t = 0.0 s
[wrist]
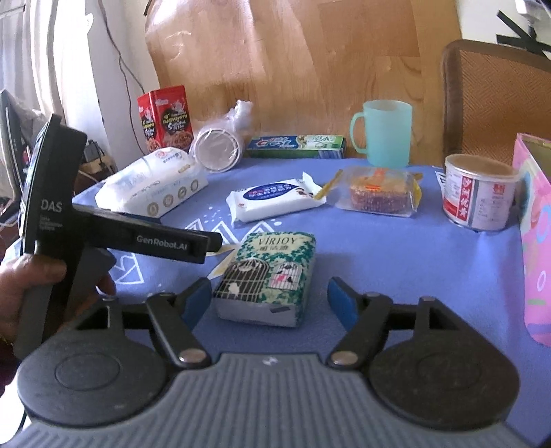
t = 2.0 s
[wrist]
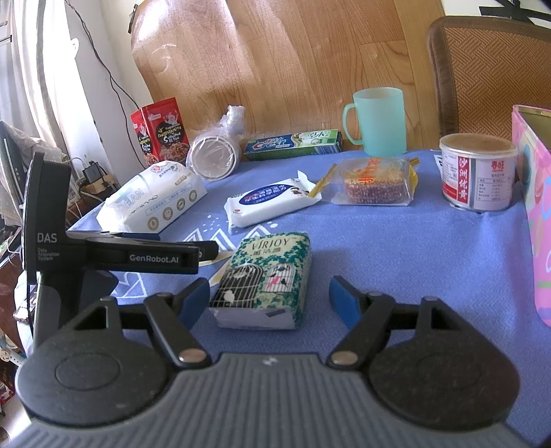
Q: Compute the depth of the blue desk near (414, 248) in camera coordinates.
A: 16.8 centimeters
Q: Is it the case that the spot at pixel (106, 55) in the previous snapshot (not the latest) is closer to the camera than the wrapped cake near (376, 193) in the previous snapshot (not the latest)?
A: No
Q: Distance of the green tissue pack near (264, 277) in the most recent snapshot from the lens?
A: 15.6 centimeters
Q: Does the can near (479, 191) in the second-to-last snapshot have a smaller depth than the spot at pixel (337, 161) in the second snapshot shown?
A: Yes
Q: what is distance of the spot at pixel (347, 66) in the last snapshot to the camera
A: 40.2 centimeters
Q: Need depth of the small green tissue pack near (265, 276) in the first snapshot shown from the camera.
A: 15.7 centimeters
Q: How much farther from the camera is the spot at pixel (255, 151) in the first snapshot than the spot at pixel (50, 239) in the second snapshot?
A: 39.5 centimeters
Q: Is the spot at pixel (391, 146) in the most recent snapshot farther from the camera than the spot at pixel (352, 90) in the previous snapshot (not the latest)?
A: No
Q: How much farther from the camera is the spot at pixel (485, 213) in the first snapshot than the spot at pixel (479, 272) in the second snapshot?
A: 4.8 centimeters
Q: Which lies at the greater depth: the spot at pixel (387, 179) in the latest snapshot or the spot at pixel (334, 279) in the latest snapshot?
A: The spot at pixel (387, 179) in the latest snapshot
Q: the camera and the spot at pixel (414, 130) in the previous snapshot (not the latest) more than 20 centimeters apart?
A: Yes
